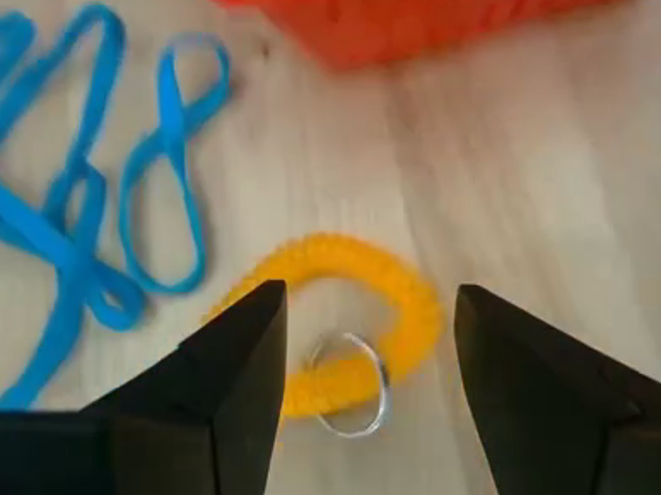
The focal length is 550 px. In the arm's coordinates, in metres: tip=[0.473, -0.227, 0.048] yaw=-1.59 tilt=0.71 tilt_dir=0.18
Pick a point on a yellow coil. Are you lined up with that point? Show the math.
Yellow coil: at (337, 325)
Where the gripper would land if lowered vertically: (379, 330)
Gap right in the image ≈ -0.011 m
Gap up in the image ≈ 0.002 m
Image right, in the arm's axes = (cos(yaw), sin(yaw)) = (cos(-1.59), sin(-1.59)) = (-0.019, -1.000)
Image up, in the arm's axes = (-sin(yaw), cos(yaw)) = (1.000, -0.019)
Move = gap right × image right + gap up × image up = -0.011 × (-0.019, -1.000) + 0.002 × (1.000, -0.019) = (0.002, 0.011) m
New position = tip + move = (0.473, -0.227) + (0.002, 0.011) = (0.475, -0.216) m
Length of the move = √(0.002² + 0.011²) = 0.011 m
Lined up (within 0.02 m)? 0.011 < 0.02, so yes
